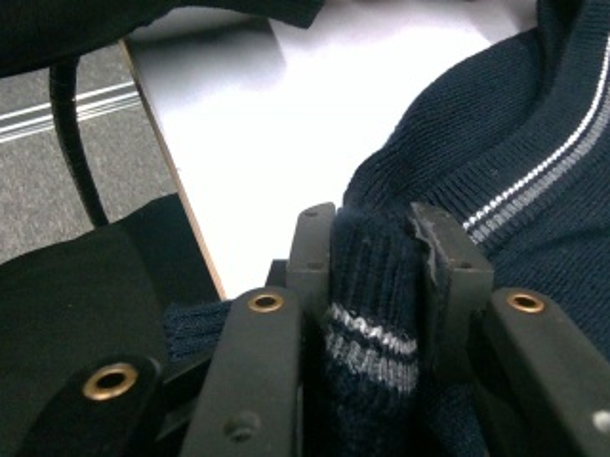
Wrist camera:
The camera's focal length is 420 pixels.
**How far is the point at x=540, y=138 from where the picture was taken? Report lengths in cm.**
around 12.6cm

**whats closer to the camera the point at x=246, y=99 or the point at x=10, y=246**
the point at x=246, y=99

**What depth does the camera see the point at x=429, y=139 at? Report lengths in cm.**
around 12.0cm

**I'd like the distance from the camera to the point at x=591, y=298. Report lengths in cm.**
around 10.5cm

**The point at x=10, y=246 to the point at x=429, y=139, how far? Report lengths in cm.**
around 96.2cm

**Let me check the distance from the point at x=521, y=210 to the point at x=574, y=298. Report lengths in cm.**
around 2.7cm

